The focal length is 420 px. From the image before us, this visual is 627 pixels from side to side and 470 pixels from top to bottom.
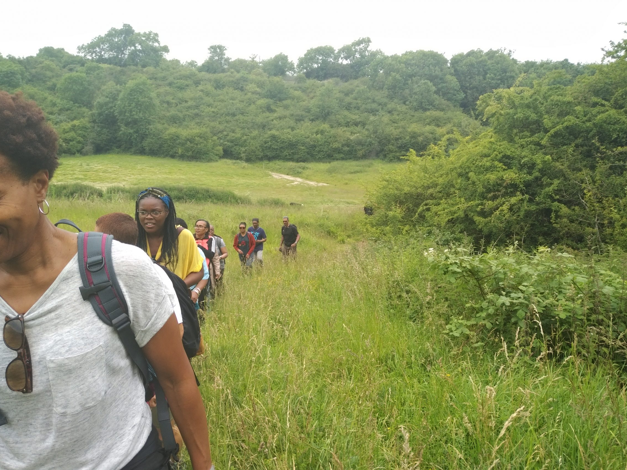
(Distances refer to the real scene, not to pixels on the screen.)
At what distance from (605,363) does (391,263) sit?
325 cm

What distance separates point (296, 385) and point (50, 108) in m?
83.2

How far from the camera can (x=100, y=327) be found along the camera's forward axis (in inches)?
48.9

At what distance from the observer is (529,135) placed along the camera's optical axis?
10.4 meters

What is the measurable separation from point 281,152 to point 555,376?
244 ft

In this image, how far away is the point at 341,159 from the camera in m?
73.3

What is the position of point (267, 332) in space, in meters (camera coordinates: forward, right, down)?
(4.30, -0.48, 1.00)

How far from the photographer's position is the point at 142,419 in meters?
1.43

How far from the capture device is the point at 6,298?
1.23 meters

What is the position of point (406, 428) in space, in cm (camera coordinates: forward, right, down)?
(261, 57, 120)

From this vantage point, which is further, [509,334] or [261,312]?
[261,312]

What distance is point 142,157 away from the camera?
67.2 metres

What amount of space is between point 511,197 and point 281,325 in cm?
710

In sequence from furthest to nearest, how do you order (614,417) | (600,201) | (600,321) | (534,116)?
(534,116) > (600,201) > (600,321) > (614,417)

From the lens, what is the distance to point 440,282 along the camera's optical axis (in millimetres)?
4841

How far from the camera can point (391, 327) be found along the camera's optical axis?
4.22m

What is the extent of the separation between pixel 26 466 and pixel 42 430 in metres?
0.13

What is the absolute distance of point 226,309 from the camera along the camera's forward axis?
5341 millimetres

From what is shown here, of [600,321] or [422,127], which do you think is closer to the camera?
[600,321]

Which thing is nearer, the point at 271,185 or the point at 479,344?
the point at 479,344

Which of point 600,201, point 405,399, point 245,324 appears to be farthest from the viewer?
point 600,201

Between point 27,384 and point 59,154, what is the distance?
0.72m

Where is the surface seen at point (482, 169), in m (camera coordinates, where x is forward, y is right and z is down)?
(10.43, 4.15, -1.61)
